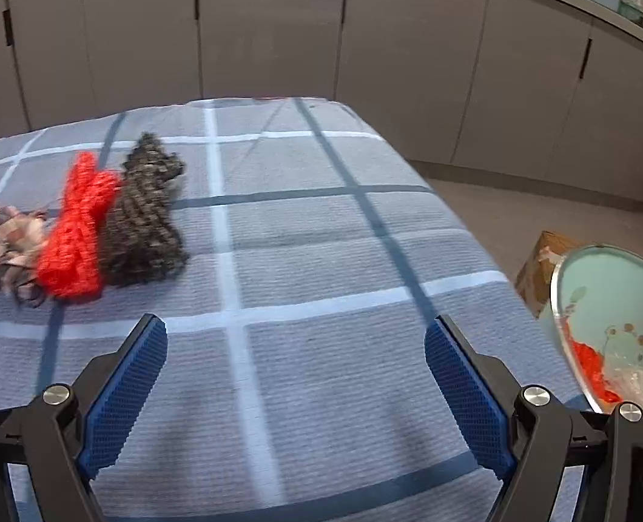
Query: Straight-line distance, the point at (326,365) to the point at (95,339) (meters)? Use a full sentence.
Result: The vector from the point at (326,365) to the point at (95,339) has a length of 0.120 m.
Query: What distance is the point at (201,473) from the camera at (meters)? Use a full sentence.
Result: Looking through the camera, the point at (201,473) is about 0.131 m away.
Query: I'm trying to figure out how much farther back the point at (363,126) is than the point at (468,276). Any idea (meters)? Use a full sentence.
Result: The distance from the camera to the point at (363,126) exceeds that to the point at (468,276) by 0.163 m.
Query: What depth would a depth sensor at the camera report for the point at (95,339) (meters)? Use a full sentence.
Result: Measured from the camera, the point at (95,339) is 0.167 m away.
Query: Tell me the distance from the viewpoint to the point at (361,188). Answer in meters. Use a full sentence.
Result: The photo places the point at (361,188) at a depth of 0.290 m.
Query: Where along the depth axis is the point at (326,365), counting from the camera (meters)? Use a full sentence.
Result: From the look of it, the point at (326,365) is 0.177 m from the camera.
